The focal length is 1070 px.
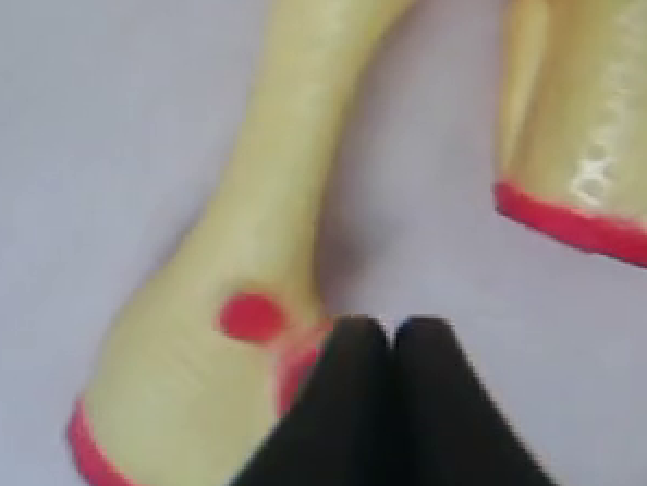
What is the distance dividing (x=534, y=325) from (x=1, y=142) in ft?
0.485

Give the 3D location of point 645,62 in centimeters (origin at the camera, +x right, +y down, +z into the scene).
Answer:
(6.6, -3.7, 21.5)

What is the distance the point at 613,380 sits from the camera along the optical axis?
11.28 inches

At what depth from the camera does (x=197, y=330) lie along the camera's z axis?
0.249 meters

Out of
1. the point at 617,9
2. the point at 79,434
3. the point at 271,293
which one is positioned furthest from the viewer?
the point at 79,434

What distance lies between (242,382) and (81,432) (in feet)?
0.152

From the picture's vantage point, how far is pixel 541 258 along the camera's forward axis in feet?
0.934

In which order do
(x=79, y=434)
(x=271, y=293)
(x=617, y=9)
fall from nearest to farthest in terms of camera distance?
(x=617, y=9) < (x=271, y=293) < (x=79, y=434)

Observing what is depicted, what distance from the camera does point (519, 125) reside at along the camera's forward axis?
0.808ft

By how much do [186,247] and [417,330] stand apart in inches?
5.63

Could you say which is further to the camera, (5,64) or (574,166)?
(5,64)

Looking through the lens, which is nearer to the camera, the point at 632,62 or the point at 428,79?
the point at 632,62

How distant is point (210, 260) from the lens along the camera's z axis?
245 millimetres

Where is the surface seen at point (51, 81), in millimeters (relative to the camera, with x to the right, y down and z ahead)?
(-71, -42, 283)

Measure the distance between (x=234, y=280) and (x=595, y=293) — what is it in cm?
10.1

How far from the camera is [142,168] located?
284 millimetres

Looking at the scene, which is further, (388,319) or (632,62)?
(388,319)

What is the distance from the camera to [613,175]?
8.84 inches

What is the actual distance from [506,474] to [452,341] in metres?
0.024

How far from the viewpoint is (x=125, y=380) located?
25.4cm

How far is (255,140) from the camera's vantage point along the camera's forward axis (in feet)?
0.786

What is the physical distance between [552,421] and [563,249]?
0.147 ft

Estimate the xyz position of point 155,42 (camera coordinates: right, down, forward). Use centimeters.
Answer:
(-4.4, -5.3, 28.2)
